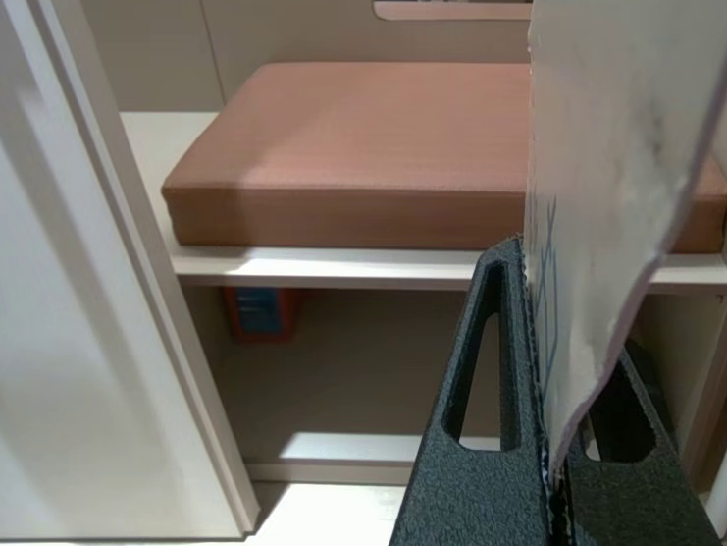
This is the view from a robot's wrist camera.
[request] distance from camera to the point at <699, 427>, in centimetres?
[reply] 81.6 centimetres.
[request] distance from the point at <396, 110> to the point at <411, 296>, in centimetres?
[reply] 43.7 centimetres.
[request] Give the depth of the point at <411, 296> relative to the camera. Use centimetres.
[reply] 125.3 centimetres.
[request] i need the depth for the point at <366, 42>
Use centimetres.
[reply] 109.3 centimetres.
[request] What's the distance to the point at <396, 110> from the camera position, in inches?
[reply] 36.2 inches.
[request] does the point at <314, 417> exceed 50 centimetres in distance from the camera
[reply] Yes.
